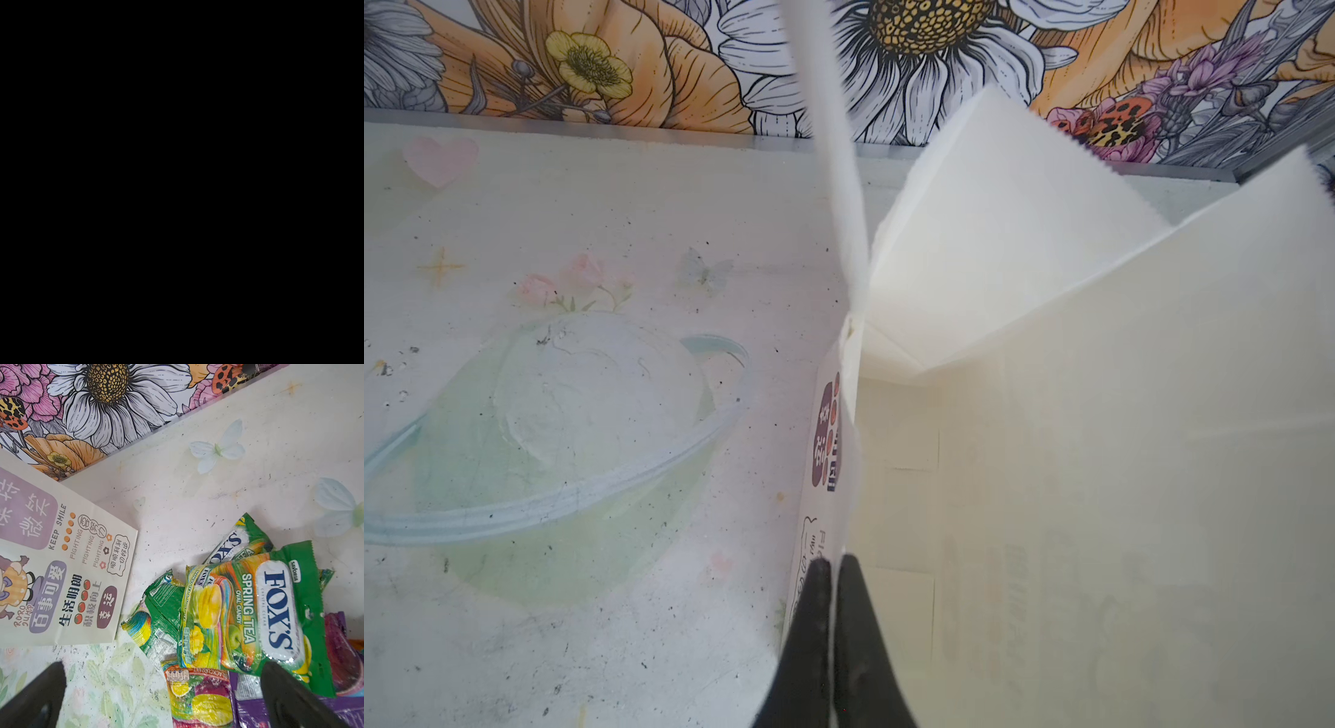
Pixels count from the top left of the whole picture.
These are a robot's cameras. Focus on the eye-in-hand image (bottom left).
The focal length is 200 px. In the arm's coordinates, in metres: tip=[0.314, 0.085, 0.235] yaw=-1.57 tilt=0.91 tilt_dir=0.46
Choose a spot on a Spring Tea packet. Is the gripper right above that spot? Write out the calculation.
Spring Tea packet: pixel (249, 616)
Spot straight below the gripper: (234, 647)
Gap right in the image ≈ 0.018 m
Gap up in the image ≈ 0.030 m
Image right, in the arm's axes = (cos(yaw), sin(yaw)) = (cos(-1.57), sin(-1.57)) = (0.001, -1.000)
Image up, in the arm's axes = (-sin(yaw), cos(yaw)) = (1.000, 0.001)
Move = gap right × image right + gap up × image up = 0.018 × (0.001, -1.000) + 0.030 × (1.000, 0.001) = (0.030, -0.018) m
Target = tip + move = (0.314, 0.085) + (0.030, -0.018) = (0.344, 0.067) m
Distance to move = √(0.030² + (-0.018)²) = 0.035 m
Lined up (within 0.02 m)? 0.035 ≥ 0.02, so no
